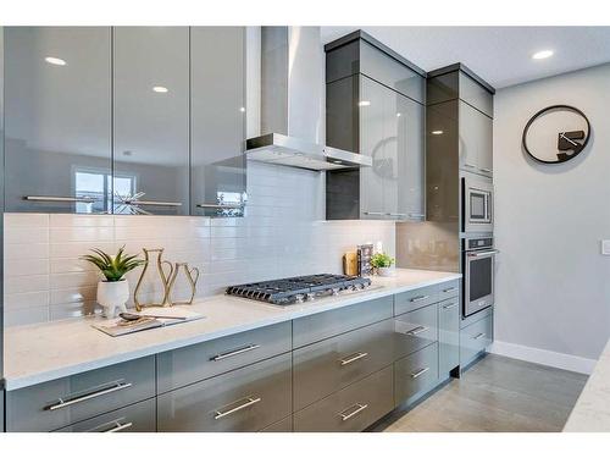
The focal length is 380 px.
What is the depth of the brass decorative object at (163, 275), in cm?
191.9
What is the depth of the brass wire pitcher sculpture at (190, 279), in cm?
201.3
